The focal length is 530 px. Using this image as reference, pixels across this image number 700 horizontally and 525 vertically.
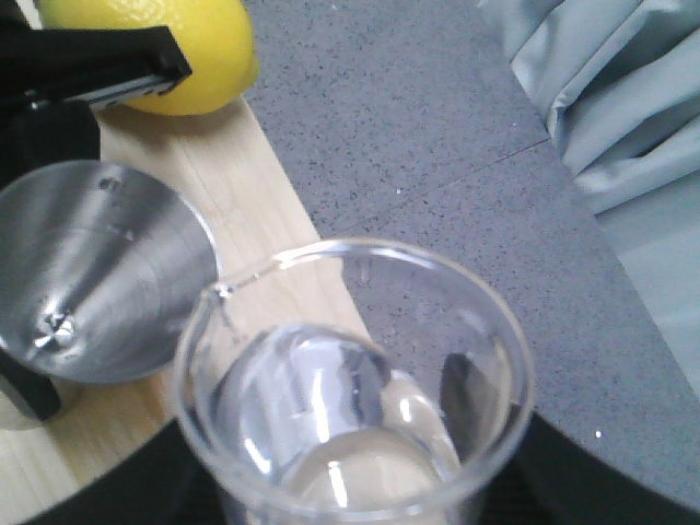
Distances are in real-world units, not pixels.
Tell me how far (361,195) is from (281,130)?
64 millimetres

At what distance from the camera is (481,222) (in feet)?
1.336

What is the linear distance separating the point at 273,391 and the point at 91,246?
5.3 cm

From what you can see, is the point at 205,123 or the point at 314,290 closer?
the point at 314,290

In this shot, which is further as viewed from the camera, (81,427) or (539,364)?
(539,364)

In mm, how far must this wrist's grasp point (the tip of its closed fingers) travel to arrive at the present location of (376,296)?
29

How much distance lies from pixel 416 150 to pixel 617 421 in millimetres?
262

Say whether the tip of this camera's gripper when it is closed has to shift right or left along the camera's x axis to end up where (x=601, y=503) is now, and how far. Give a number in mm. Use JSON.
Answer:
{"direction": "right", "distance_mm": 28}

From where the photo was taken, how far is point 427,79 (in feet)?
1.413

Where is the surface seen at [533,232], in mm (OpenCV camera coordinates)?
(148, -15, 443)

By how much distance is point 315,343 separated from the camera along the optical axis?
105mm

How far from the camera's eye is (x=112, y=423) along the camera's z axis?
7.85 inches

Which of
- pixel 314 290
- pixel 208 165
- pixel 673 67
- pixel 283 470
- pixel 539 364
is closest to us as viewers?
pixel 283 470

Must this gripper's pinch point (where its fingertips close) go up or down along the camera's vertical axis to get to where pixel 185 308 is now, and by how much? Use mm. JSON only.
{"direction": "up", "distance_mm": 19}

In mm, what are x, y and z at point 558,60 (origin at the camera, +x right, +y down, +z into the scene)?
(184, -172, 487)

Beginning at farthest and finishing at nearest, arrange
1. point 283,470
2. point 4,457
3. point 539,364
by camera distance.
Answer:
point 539,364 > point 4,457 > point 283,470

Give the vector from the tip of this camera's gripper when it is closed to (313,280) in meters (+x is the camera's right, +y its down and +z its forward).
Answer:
(-0.011, -0.024, 0.018)

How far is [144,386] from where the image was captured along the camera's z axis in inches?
8.31

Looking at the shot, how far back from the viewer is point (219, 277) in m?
0.119

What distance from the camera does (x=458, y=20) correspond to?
0.493 m

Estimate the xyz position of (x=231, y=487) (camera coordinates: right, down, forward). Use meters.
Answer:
(-0.017, 0.033, 0.076)

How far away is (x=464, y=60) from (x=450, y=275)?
14.10 inches

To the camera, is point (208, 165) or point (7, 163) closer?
point (7, 163)

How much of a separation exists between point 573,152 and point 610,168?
3.6 centimetres

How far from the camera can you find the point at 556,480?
0.226 feet

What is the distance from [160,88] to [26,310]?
0.345ft

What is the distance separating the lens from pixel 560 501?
6.4 cm
